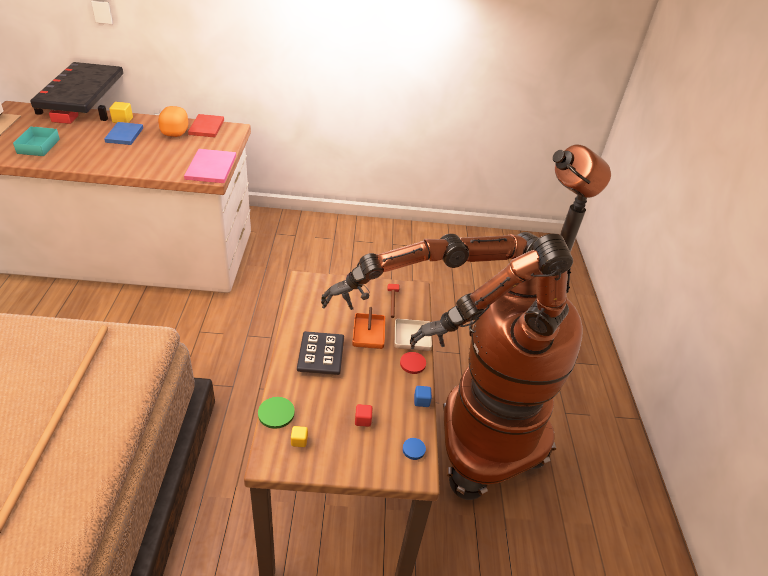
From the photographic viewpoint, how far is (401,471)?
1.875 metres

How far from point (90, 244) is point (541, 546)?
2741mm

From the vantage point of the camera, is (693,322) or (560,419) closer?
(693,322)

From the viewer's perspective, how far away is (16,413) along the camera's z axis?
210.3cm

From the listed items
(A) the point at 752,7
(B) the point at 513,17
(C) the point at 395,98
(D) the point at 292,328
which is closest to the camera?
(D) the point at 292,328

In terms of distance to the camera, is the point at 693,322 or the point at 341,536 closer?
the point at 341,536

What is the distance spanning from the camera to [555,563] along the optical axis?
8.097ft

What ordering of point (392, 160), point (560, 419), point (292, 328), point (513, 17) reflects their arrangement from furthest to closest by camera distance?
point (392, 160)
point (513, 17)
point (560, 419)
point (292, 328)

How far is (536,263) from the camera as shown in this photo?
66.34 inches

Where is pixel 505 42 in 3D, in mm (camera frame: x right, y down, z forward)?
(704, -1423, 3471)

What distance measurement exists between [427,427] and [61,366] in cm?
140.7

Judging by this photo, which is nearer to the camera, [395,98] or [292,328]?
[292,328]

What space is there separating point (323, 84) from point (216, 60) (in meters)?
0.648

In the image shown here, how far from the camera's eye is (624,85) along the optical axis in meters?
3.617

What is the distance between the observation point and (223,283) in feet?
11.306

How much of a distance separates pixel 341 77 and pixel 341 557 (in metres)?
2.661

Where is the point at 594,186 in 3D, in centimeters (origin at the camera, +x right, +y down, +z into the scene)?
(61.8, -29.8, 175.8)

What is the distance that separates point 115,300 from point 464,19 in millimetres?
2534

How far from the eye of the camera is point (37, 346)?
92.01 inches

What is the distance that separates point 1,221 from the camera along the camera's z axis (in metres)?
3.201

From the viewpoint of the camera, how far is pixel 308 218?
4149 mm

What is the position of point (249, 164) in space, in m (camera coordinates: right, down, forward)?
(-0.908, -0.834, 4.042)

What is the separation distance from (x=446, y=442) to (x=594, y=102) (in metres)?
2.348
